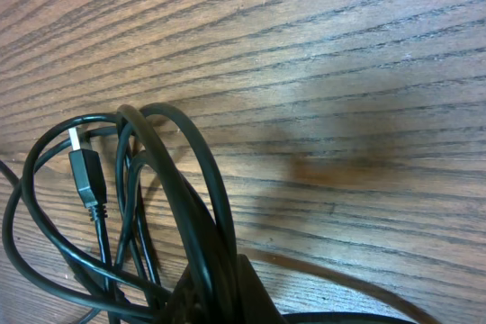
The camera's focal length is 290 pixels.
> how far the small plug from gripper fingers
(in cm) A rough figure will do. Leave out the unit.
9
